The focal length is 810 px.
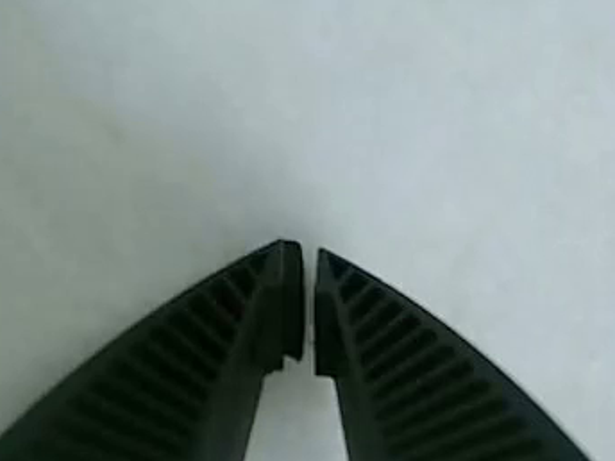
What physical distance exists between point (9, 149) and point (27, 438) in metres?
0.058

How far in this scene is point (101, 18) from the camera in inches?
5.11

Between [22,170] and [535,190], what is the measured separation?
85mm

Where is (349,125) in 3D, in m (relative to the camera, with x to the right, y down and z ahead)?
(0.007, -0.017, 0.132)

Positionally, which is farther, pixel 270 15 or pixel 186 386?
pixel 270 15

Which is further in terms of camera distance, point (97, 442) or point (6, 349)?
point (6, 349)

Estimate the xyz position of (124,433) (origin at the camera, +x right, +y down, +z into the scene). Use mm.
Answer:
(-20, 22, 92)

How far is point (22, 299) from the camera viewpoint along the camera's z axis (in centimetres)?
13.7

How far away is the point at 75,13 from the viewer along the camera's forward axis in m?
0.129

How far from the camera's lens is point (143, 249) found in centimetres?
13.7

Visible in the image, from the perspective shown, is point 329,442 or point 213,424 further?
point 329,442

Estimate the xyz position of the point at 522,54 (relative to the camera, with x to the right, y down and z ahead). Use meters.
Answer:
(0.035, -0.029, 0.131)

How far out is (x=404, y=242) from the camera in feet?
0.449

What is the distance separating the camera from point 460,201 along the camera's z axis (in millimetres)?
135

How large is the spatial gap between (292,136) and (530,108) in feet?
0.130

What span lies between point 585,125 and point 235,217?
0.198 feet

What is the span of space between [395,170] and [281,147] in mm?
19

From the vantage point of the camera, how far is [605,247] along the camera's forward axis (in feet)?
0.450

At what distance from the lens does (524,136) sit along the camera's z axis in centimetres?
13.4

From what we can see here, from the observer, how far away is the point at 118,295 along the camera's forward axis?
138mm
